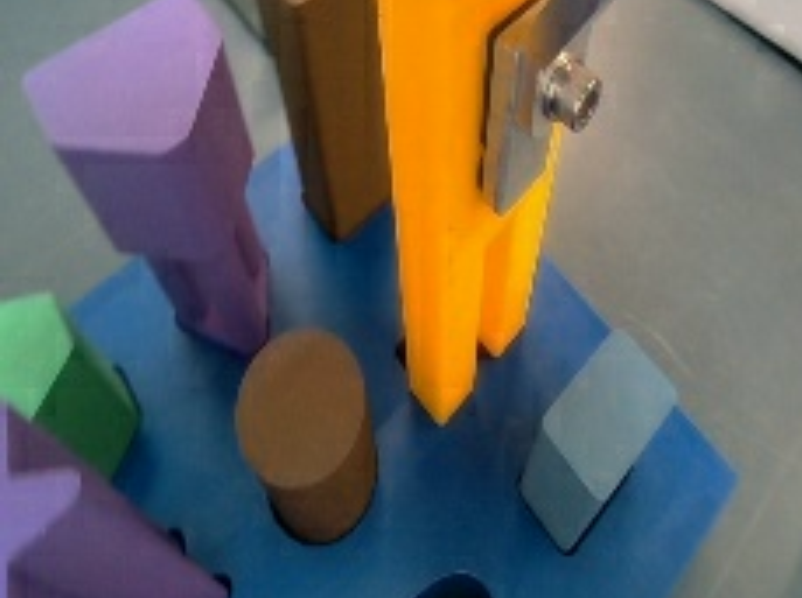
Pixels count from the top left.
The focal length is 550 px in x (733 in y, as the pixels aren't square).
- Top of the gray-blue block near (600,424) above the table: 10 cm
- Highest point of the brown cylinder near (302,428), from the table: 10 cm
